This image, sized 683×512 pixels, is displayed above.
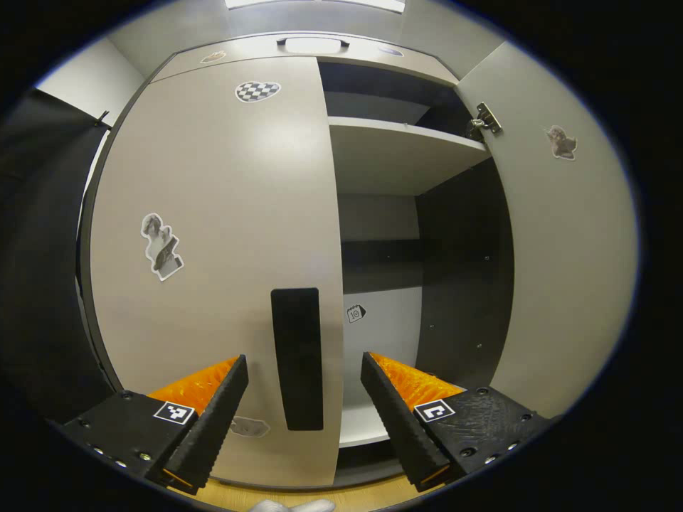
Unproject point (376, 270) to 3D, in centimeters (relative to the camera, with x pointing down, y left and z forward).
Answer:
(3.5, -7.6, 48.2)

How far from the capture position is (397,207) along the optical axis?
491 millimetres

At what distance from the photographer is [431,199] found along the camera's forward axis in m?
0.43

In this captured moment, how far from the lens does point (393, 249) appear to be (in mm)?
489

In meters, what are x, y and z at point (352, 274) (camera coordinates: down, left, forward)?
(0.044, -0.023, 0.472)

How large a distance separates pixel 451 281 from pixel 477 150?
258 mm

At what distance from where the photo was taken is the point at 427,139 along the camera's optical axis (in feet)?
0.76

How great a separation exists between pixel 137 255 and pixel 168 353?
0.10 m

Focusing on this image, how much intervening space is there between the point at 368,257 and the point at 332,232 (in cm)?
31.7

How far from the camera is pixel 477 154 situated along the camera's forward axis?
25.4 cm

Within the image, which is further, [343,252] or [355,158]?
[343,252]

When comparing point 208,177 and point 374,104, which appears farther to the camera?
point 374,104

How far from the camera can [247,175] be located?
160mm

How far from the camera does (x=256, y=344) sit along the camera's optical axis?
153 mm

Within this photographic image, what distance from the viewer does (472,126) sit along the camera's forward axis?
23.6cm

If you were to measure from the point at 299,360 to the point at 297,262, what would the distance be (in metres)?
0.08

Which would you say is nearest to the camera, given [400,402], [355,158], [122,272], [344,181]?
[400,402]

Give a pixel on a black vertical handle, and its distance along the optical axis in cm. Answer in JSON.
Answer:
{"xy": [297, 359], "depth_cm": 13.7}
